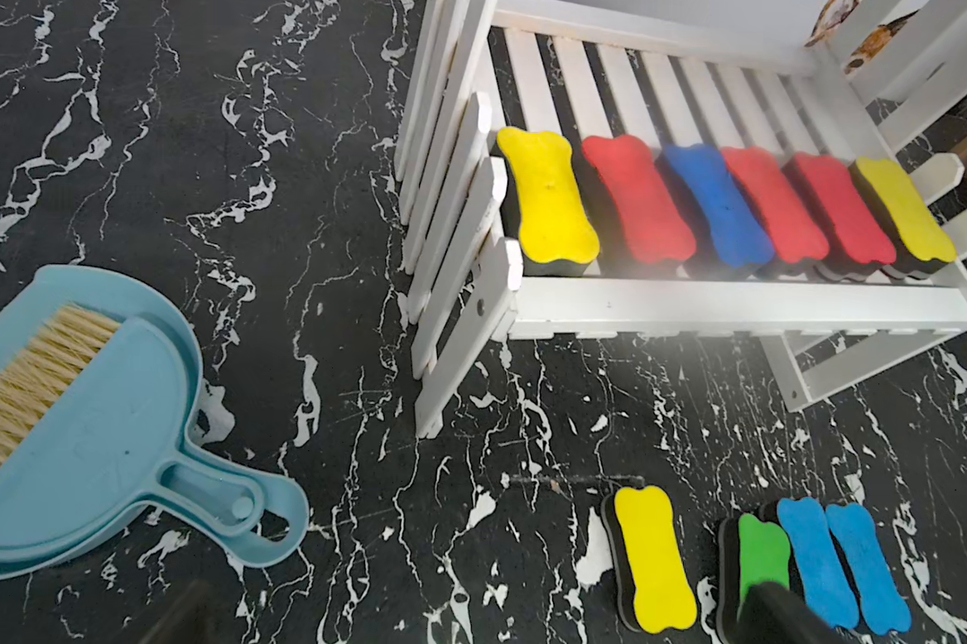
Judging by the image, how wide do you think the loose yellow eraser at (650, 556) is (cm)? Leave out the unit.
3.8
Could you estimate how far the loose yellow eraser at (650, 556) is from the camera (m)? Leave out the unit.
0.315
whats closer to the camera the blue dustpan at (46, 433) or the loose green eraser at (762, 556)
blue dustpan
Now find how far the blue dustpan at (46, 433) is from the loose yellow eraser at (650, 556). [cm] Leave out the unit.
31.9
